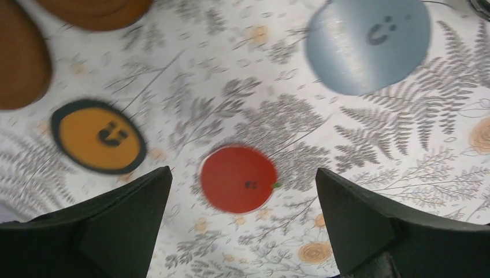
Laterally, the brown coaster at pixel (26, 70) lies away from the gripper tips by 0.177 meters to the left.
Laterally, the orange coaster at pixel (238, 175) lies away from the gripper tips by 0.005 meters to the left.
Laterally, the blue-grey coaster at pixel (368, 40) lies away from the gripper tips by 0.094 meters to the right.
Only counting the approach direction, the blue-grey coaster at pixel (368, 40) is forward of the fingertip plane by 0.096 meters.
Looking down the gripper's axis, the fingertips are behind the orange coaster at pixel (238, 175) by 0.054 meters.
